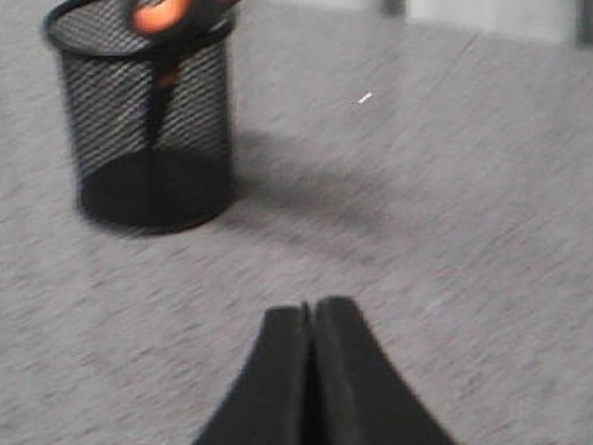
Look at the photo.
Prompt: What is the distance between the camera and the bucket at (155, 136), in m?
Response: 0.386 m

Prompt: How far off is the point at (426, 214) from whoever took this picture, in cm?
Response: 42.3 cm

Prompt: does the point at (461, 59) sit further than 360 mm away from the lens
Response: yes

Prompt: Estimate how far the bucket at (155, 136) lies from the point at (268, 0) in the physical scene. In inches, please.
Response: 12.8 in

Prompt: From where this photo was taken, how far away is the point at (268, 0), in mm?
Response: 676 mm

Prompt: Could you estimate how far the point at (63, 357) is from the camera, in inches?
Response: 13.7 in

